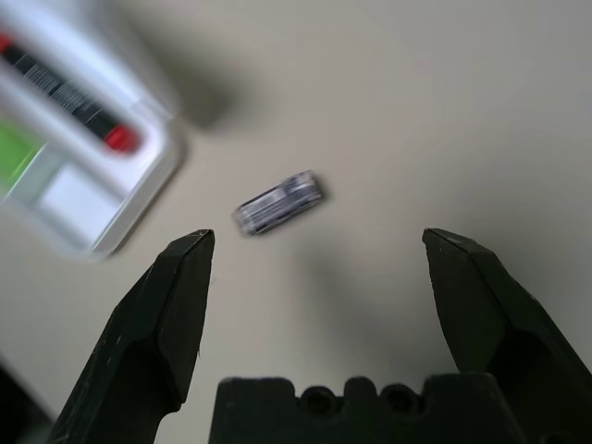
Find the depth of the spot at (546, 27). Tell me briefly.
Depth: 17.5 centimeters.
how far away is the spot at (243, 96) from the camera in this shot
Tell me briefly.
20.0 centimeters or so.
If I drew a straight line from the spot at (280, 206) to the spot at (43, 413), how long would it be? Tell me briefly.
Roughly 17.1 centimeters.
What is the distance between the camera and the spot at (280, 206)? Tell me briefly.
It's about 18.0 centimeters away.
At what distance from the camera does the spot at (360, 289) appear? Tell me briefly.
Depth: 17.5 centimeters.
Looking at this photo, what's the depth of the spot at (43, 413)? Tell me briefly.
I'd say 19.6 centimeters.
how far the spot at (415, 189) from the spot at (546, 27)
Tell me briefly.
About 10.1 centimeters.
